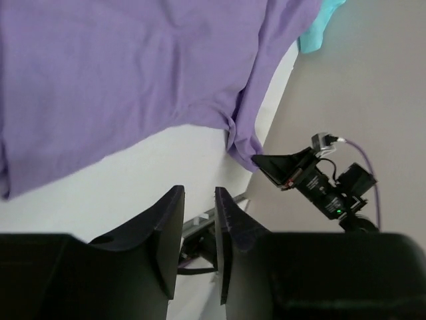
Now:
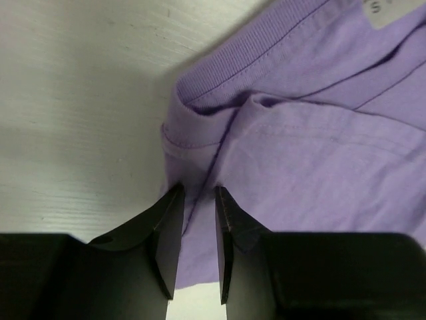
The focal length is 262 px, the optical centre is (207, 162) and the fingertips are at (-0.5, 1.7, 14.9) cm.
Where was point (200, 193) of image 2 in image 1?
out of view
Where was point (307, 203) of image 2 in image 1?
[97, 91]
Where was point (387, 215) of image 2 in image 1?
[159, 96]
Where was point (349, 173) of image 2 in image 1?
[115, 59]
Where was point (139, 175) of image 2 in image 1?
out of view
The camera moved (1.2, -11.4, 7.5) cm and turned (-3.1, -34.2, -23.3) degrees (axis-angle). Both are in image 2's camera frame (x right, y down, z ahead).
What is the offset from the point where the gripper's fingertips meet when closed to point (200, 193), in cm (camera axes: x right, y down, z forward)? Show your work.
Same point in image 1: out of view, so can't triangulate
Depth by eye ~ 15.2 cm
Right of the camera = (x - centre x) * depth / focal length = (200 - 207) * 15.2 / 262 = -0.4 cm
Down from the camera = (y - centre y) * depth / focal length = (193 - 162) * 15.2 / 262 = 1.8 cm
Offset = (right, down, depth) - fingertips = (-0.4, 1.8, 15.2) - (-0.5, 1.7, 14.9) = (0.1, 0.1, 0.3) cm
Between the fingers? yes
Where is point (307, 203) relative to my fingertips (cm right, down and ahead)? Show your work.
Same point in image 1: (97, 91)
Lens distortion: small
With the camera's turn undone = (97, 91) rotated by (3.1, 34.2, 23.3) degrees = (295, 72)
Parallax in y = 72 - 203 = -131 px
Pixels from centre = 72 - 162 = -90 px
Depth = (focal length * move down - pixels from centre * move ahead) / parallax = (262 * (-11.4) - (-90) * 7.5) / (-131) = (-2986.8 - (-675)) / (-131) = -2311.8 / (-131) = 17.6 cm
Right of the camera = (x - centre x) * depth / focal length = (307 - 207) * 17.6 / 262 = 6.7 cm
Down from the camera = (y - centre y) * depth / focal length = (203 - 162) * 17.6 / 262 = 2.8 cm
Offset = (right, down, depth) - fingertips = (6.7, 2.8, 17.6) - (-0.5, 1.7, 14.9) = (7.2, 1.1, 2.7) cm
Between the fingers? no
